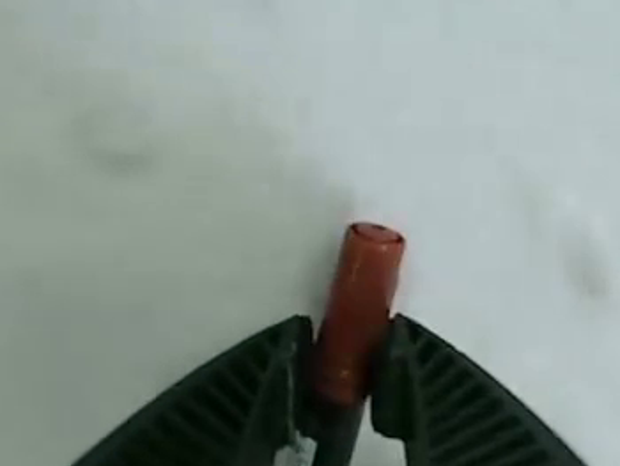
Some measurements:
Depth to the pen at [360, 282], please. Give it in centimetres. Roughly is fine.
13 centimetres.
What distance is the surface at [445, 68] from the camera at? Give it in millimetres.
122 millimetres.
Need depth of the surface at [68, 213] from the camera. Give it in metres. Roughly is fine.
0.14 metres.
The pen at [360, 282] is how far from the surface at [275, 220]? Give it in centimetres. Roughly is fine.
2 centimetres.
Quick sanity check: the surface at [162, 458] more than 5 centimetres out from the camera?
Yes.
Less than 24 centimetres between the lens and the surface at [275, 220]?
Yes.
